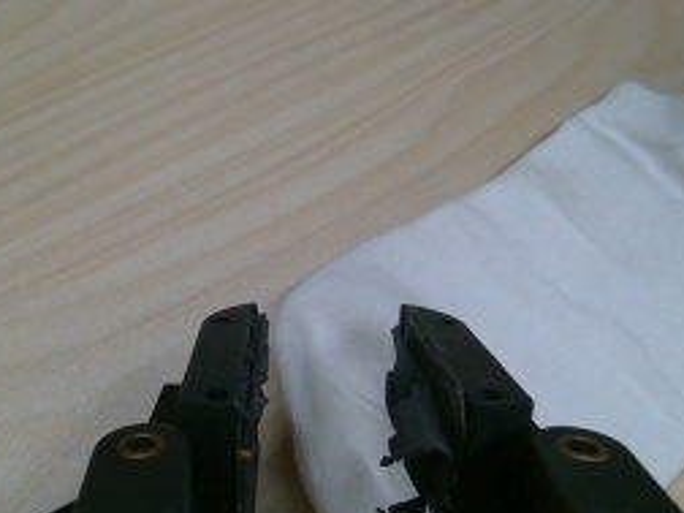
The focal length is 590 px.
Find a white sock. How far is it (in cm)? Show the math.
Location: (641, 272)
Endpoints: (503, 174), (681, 465)
Size in the image = √((681 - 503)² + (465 - 174)²) = 341 px
True size ≈ 8.6 cm
Distance from the camera = focal length × true size / size in the image = 590 × 8.6 / 341 = 14.9 cm
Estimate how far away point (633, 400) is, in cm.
13.8
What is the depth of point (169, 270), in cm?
14.0
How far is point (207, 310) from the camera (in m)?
0.14
